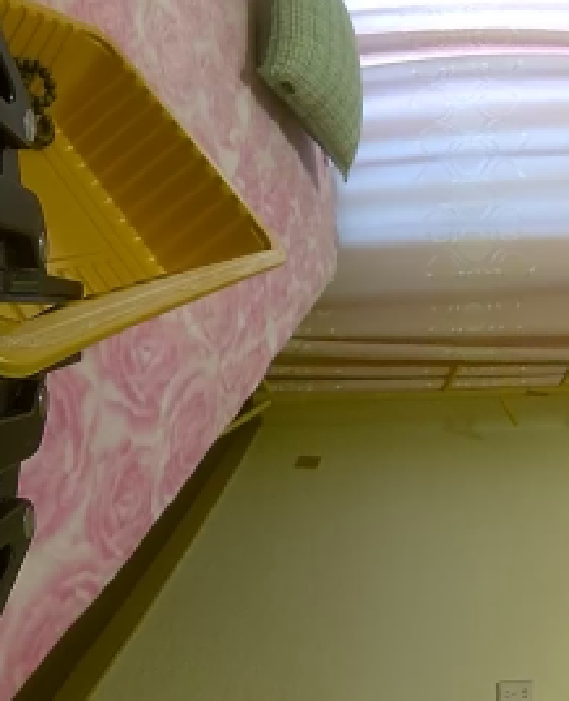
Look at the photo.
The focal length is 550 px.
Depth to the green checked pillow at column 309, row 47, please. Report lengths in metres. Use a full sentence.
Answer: The green checked pillow at column 309, row 47 appears at a camera distance of 0.819 m.
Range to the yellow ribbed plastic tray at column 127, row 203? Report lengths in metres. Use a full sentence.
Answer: From the lens, the yellow ribbed plastic tray at column 127, row 203 is about 0.329 m away.
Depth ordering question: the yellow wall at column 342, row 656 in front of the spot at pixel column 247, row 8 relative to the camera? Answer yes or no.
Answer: No.
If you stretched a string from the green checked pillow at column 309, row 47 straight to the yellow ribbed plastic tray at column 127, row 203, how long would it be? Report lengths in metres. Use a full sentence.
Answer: In the real scene, the green checked pillow at column 309, row 47 and the yellow ribbed plastic tray at column 127, row 203 are separated by 0.653 m, point to point.
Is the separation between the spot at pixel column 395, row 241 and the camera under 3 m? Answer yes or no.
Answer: Yes.
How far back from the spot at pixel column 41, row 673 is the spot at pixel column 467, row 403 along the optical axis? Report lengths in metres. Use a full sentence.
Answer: The spot at pixel column 467, row 403 sits deeper in the scene than the spot at pixel column 41, row 673, by 1.034 m.
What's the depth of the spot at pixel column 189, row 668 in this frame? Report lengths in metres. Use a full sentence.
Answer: In this image, the depth of the spot at pixel column 189, row 668 is roughly 1.193 m.
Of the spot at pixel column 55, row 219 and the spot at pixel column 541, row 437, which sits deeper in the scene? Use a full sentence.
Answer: As for the spot at pixel column 55, row 219 and the spot at pixel column 541, row 437, the farther away is the spot at pixel column 541, row 437.
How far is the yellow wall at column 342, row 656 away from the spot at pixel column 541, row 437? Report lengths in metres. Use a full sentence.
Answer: The segment joining the yellow wall at column 342, row 656 and the spot at pixel column 541, row 437 has a length of 1.208 m.
